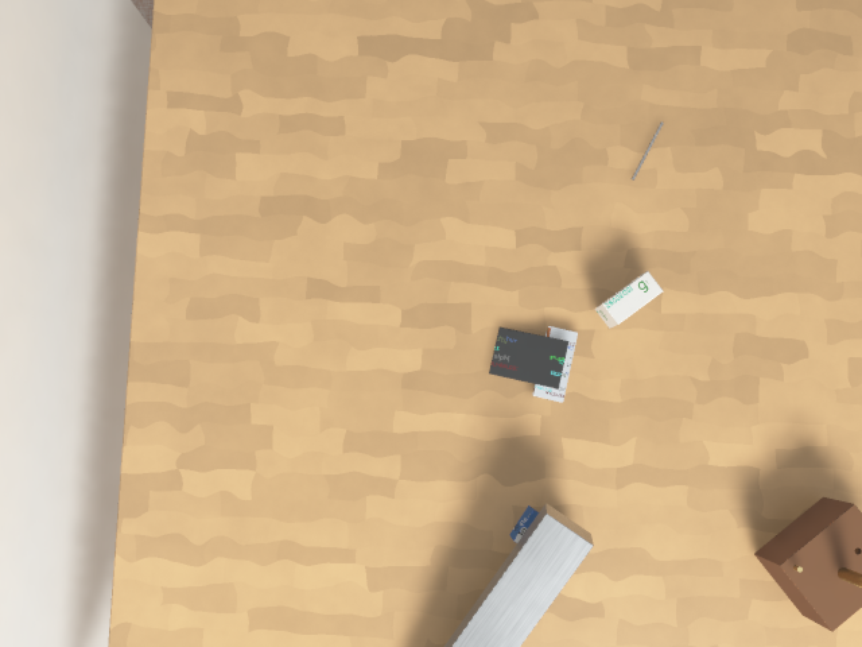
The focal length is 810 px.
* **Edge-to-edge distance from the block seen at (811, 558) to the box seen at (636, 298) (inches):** 11.2 inches
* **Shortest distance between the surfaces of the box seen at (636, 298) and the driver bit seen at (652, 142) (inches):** 4.4 inches
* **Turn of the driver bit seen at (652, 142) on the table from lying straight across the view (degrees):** 62°
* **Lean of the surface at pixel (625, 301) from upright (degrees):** 90°
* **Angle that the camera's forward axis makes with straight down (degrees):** 6°
